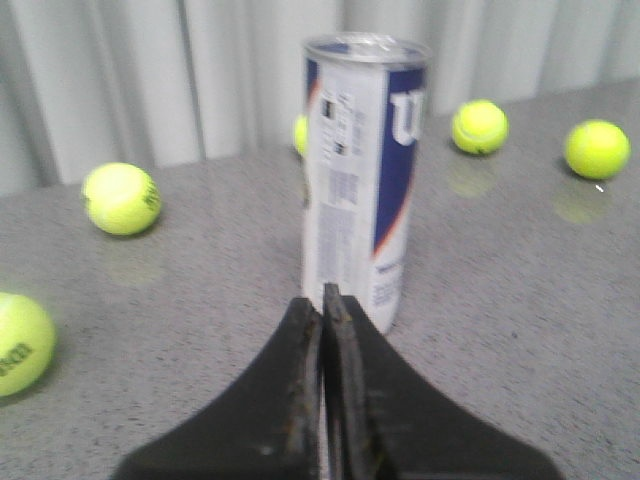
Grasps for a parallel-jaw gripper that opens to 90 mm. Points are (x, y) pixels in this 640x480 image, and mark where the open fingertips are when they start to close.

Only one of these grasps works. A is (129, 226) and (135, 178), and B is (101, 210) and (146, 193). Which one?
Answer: A

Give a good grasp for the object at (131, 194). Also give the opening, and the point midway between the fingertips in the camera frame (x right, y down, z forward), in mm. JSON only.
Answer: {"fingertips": [[77, 216], [167, 188]], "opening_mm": 84, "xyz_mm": [-186, -15, 468]}

